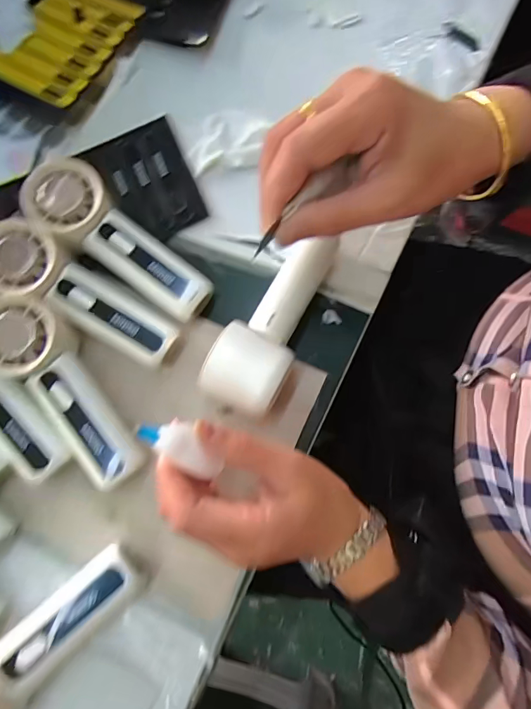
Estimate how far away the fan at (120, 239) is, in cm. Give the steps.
Edge pixels: (32, 171), (211, 295)
Physical size ≈ 17.4 cm
Size in pixels = √((211 - 32)² + (295 - 171)²) = 218 px
Focal length ≈ 420 px
Depth = focal length × physical size / size in pixels = 420 × 17.4 / 218 = 33.5 cm
